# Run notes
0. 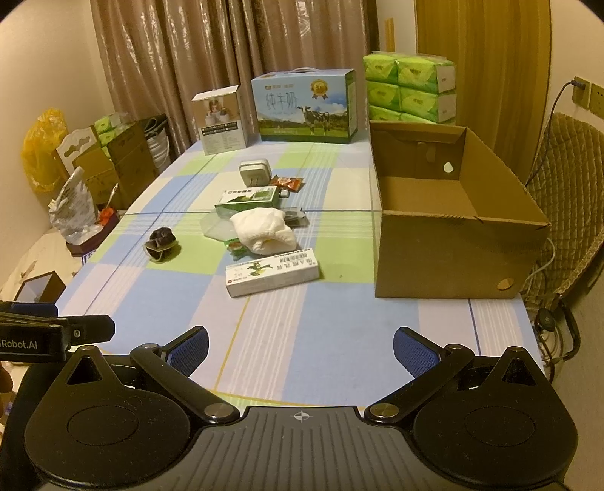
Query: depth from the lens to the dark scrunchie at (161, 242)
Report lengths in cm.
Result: 44.2
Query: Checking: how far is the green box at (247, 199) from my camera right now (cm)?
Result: 51.0
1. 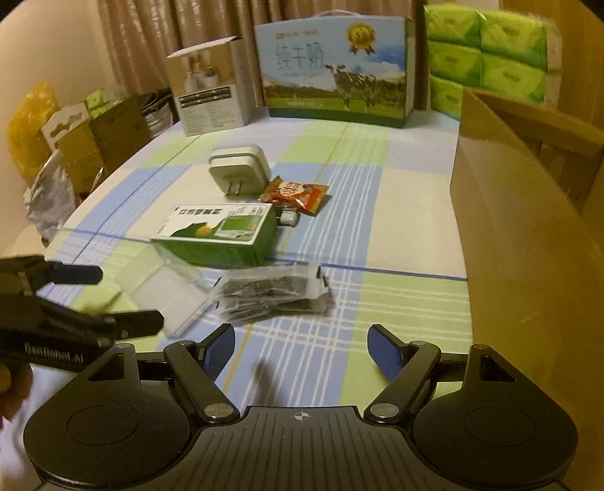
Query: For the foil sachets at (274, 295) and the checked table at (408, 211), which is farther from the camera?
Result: checked table
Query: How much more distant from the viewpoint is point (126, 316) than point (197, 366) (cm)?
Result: 7.4
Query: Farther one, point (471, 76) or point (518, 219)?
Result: point (471, 76)
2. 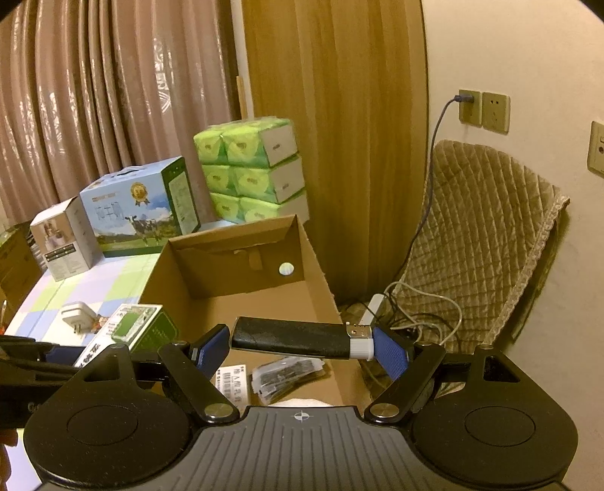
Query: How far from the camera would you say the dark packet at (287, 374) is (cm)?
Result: 31.6
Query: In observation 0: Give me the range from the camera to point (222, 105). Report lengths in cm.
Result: 67.9
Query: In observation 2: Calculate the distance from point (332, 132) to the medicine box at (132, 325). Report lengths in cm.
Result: 66.0
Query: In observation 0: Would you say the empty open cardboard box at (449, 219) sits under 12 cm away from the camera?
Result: No.
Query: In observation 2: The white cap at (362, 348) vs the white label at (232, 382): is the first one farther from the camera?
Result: No.
